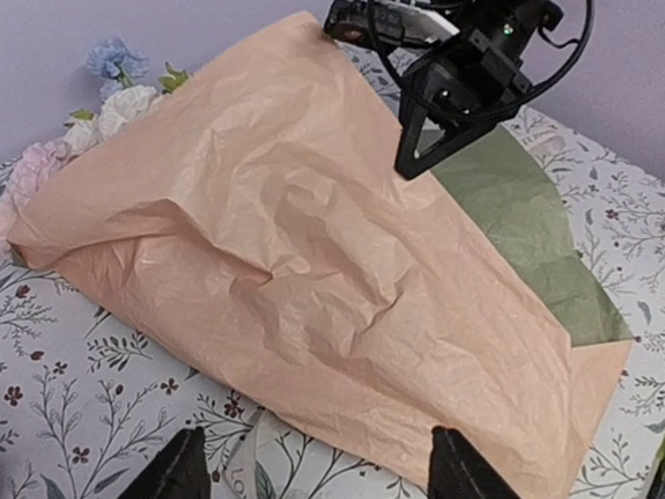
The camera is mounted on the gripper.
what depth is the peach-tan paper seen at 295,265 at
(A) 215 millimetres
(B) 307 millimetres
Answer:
B
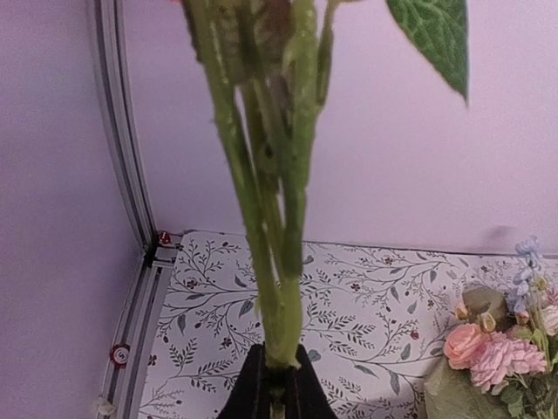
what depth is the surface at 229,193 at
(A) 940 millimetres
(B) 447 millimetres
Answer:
B
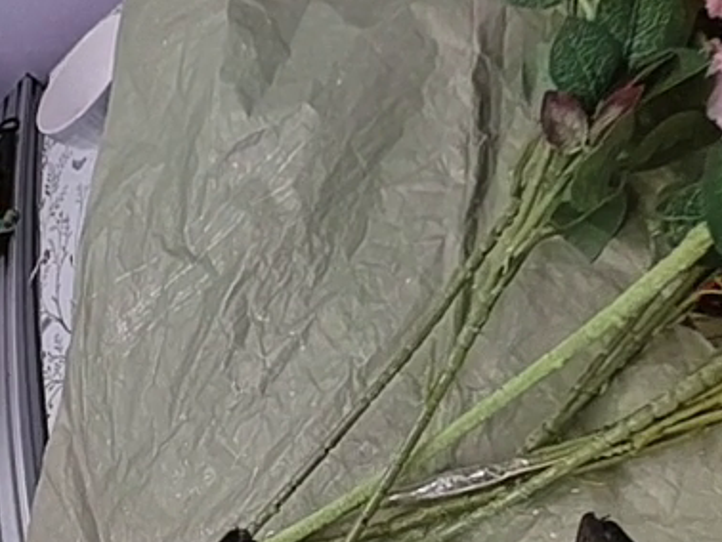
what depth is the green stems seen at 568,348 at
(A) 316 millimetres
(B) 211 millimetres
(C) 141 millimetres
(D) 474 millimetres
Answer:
B
